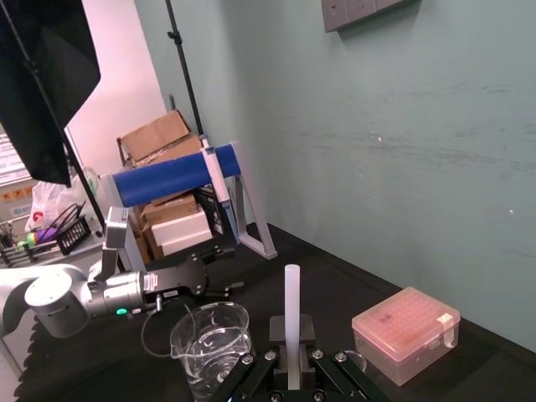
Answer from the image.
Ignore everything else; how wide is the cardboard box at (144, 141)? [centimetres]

15.3

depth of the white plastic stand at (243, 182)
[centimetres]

74.3

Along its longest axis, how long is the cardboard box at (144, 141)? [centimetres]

34.2

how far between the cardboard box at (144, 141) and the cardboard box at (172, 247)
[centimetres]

58.8

